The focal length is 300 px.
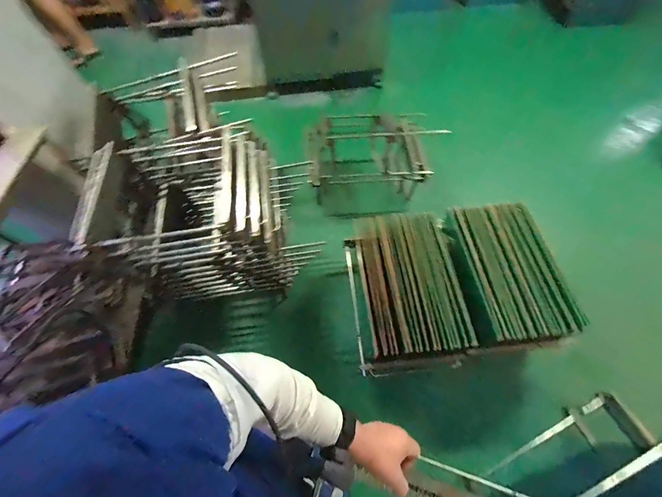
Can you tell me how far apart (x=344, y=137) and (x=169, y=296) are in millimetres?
1201

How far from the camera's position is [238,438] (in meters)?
0.259

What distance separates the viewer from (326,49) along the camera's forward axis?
6.604 ft

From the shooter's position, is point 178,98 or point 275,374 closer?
point 275,374

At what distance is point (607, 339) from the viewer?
4.811 feet

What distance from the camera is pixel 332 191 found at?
5.656 ft

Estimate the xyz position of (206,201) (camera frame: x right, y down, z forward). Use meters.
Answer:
(-0.610, -0.228, 1.449)

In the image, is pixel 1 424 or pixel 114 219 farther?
pixel 114 219

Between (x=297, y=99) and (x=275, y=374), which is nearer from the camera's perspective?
(x=275, y=374)

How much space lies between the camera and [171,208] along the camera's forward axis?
1.422 meters

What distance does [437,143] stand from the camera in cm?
204.3

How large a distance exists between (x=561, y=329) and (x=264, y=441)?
119.1 cm

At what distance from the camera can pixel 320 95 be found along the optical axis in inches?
84.00

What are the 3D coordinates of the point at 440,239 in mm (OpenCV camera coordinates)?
(448, -36, 1214)

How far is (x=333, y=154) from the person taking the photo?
171.7cm

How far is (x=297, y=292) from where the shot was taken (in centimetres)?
173.1

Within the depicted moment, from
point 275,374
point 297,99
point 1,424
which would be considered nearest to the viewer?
point 1,424

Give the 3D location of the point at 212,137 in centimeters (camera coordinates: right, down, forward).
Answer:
(-49.0, -45.6, 122.5)

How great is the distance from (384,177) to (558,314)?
103.1 cm

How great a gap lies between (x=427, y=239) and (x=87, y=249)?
1185 millimetres

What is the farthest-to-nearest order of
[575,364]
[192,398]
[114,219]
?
1. [575,364]
2. [114,219]
3. [192,398]

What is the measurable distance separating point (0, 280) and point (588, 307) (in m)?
3.006

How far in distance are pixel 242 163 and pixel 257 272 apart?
18.26 inches
